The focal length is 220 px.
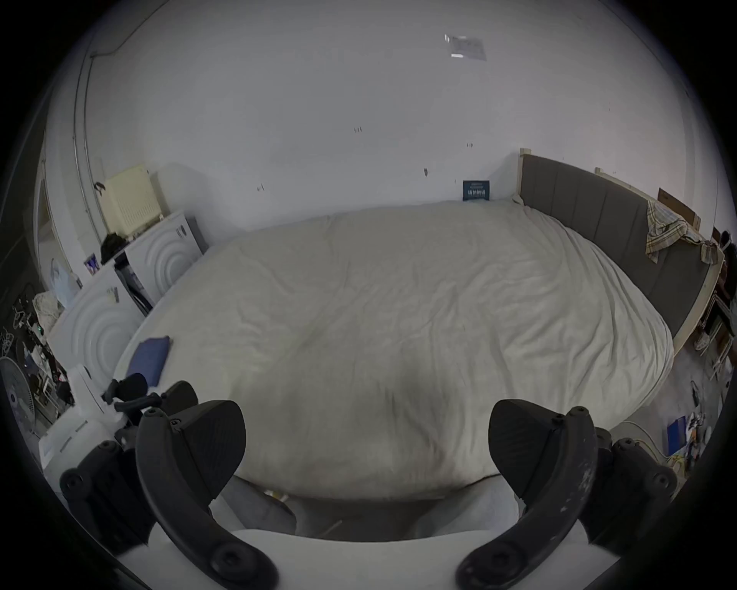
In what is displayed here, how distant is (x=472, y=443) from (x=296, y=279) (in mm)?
624

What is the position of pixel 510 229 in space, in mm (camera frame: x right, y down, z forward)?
(570, -265, 732)

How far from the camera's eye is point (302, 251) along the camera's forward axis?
82.3 centimetres

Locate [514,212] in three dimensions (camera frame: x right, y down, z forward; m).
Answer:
(0.714, -0.408, 0.864)

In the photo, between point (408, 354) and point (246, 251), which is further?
point (246, 251)

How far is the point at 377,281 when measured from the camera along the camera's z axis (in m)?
0.599

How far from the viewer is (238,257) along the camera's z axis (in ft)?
3.005

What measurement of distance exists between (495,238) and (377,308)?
53.5 cm

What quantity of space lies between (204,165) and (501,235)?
172.8 centimetres

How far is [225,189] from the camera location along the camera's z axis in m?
1.120

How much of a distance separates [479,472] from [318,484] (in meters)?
0.239

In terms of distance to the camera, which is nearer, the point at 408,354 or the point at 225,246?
the point at 408,354

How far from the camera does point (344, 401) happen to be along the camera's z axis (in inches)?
13.80

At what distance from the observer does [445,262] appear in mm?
625

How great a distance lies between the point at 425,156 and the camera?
1020 mm

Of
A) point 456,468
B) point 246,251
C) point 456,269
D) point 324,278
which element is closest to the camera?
point 456,468

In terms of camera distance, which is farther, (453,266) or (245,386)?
(453,266)

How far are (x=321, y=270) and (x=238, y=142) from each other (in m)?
1.072

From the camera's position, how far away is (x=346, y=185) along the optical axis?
1.138 m

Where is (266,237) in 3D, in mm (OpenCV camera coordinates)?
(-539, -305, 1043)

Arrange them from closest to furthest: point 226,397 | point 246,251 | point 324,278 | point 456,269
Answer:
point 226,397, point 456,269, point 324,278, point 246,251

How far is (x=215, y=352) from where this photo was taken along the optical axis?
0.467 m

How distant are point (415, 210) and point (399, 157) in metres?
0.330
